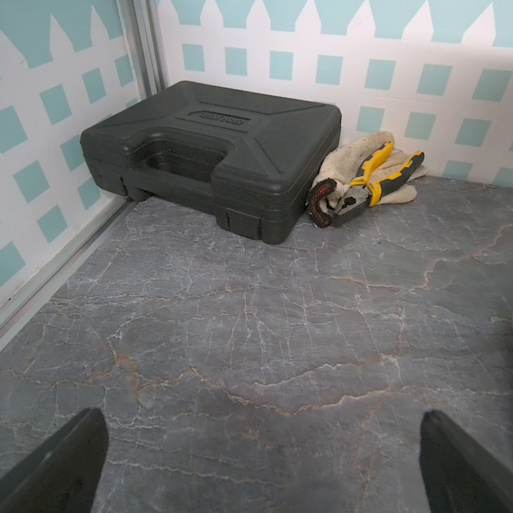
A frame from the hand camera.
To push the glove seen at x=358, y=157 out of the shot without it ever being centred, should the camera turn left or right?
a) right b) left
b) left
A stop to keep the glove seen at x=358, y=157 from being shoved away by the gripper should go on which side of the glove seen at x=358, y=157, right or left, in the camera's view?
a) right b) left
a) right
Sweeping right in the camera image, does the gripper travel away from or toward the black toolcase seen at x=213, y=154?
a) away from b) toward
a) away from
